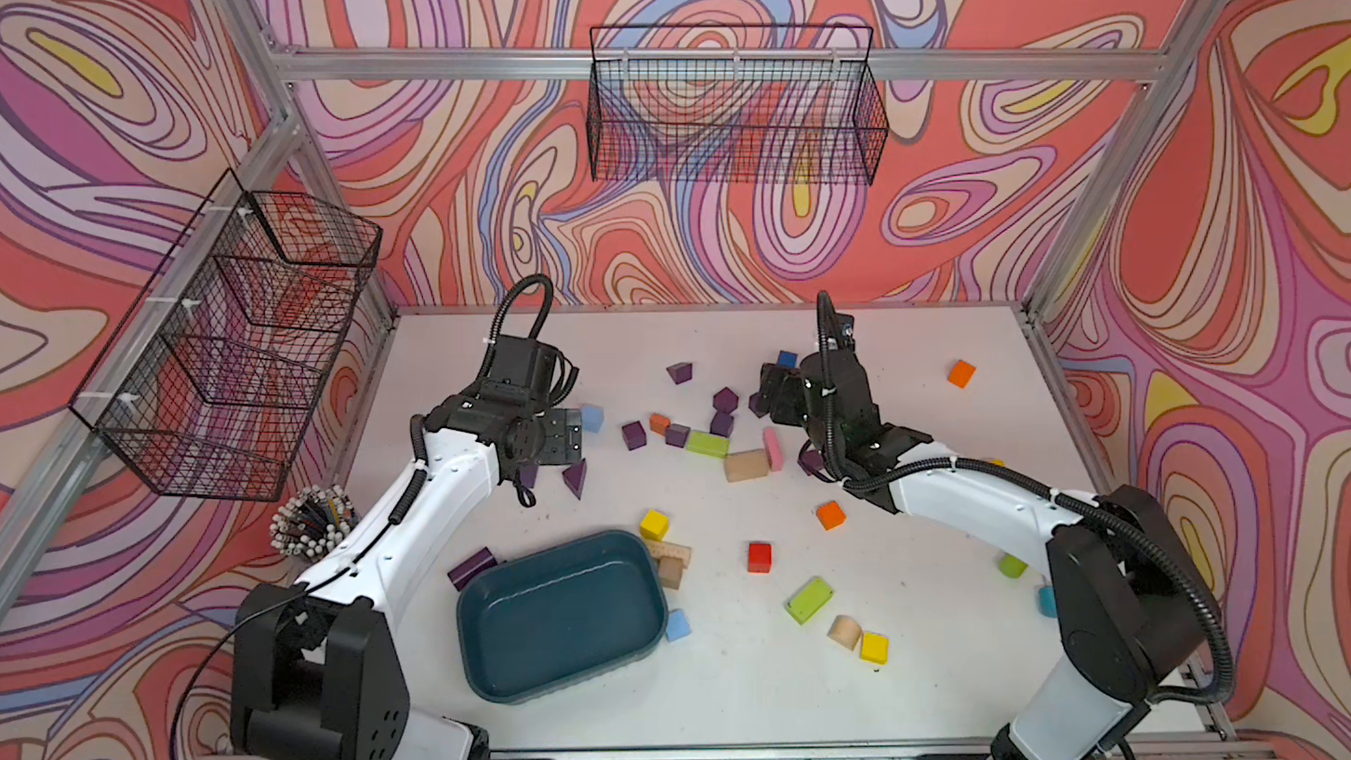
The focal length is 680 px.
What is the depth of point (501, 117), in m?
0.988
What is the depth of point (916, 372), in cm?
112.8
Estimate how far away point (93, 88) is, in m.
0.651
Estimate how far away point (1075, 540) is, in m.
0.482
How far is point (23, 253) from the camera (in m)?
0.582
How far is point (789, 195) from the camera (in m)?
1.101
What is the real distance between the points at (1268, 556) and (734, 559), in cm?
61.2
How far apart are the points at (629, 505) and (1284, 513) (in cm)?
77.7
